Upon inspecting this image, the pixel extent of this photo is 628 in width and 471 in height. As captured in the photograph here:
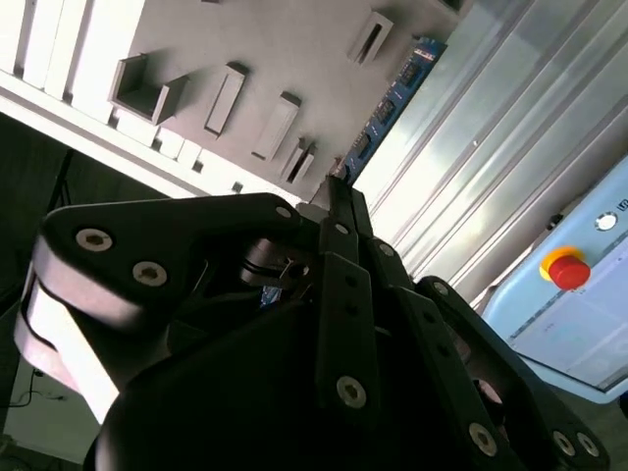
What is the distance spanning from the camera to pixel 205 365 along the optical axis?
0.064m

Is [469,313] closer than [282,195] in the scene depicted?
Yes

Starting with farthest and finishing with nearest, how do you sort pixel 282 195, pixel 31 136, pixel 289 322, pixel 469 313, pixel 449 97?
1. pixel 31 136
2. pixel 282 195
3. pixel 449 97
4. pixel 469 313
5. pixel 289 322

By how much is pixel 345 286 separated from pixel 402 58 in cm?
25.3

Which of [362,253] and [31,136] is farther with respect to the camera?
[31,136]

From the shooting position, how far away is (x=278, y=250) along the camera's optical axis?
10.8cm

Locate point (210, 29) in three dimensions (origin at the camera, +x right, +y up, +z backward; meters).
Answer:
(-0.077, 0.152, -0.289)

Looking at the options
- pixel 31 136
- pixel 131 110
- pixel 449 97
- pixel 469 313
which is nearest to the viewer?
pixel 469 313

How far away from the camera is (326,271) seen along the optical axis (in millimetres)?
93

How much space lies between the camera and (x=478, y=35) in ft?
0.956

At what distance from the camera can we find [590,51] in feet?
0.967

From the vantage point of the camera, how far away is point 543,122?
0.322m

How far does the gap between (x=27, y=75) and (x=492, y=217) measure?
424mm

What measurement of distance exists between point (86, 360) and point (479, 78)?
1.078 ft

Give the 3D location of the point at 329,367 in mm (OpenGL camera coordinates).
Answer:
(3, -24, -68)

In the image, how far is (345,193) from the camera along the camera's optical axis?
154 millimetres

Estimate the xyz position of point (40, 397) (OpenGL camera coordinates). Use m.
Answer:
(-1.128, -0.686, -1.593)

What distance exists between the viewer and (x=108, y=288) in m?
0.066

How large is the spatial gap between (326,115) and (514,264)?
243 millimetres

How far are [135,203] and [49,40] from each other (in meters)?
0.310

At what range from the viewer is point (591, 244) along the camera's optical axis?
0.331m

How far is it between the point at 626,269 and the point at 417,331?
1.221ft

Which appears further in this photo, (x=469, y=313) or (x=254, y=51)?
(x=254, y=51)
